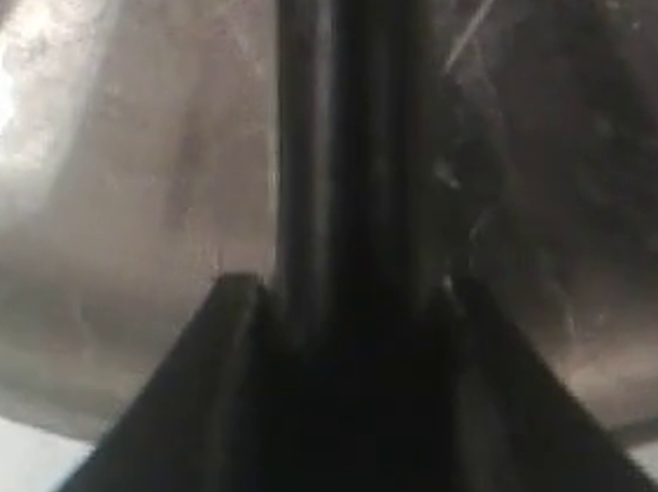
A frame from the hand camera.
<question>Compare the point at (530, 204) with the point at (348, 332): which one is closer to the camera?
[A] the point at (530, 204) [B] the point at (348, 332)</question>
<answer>B</answer>
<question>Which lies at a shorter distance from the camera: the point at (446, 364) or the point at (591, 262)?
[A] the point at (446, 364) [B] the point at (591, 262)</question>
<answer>A</answer>
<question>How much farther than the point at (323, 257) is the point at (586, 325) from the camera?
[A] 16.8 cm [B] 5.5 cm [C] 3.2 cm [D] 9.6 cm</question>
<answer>C</answer>
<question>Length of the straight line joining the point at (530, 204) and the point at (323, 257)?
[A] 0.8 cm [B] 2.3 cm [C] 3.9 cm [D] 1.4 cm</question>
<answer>C</answer>
